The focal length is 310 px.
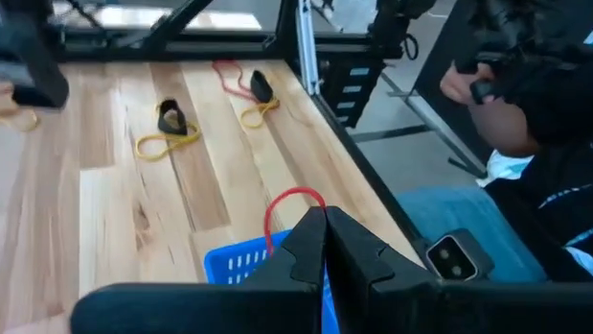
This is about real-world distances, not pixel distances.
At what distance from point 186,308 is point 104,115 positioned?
16.32 inches

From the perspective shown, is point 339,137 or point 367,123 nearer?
point 339,137

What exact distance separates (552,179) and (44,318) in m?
0.652

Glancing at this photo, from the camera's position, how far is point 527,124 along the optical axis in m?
0.521

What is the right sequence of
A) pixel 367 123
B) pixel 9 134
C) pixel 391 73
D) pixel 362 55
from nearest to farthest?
pixel 9 134 < pixel 362 55 < pixel 367 123 < pixel 391 73

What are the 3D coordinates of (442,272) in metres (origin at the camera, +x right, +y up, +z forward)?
(0.147, -0.106, 0.311)

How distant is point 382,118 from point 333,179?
1.774 metres

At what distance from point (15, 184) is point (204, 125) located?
0.648ft

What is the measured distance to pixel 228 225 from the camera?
314 millimetres

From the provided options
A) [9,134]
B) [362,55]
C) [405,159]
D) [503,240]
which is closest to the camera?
[9,134]

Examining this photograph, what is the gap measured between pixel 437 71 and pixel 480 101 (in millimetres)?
1958

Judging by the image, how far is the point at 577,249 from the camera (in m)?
0.456

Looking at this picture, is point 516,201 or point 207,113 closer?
point 207,113

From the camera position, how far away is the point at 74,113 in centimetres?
36.8

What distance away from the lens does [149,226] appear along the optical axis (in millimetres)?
294

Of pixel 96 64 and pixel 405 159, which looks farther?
pixel 405 159

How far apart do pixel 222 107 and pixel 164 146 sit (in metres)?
0.107

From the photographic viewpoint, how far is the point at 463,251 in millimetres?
292

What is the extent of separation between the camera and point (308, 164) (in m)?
0.397

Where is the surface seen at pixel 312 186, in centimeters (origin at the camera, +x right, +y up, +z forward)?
(2.0, -2.4, 37.5)

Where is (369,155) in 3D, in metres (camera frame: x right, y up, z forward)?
(0.417, 0.069, 1.778)

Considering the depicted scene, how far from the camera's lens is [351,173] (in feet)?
1.329

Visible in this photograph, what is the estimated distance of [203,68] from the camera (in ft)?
1.607
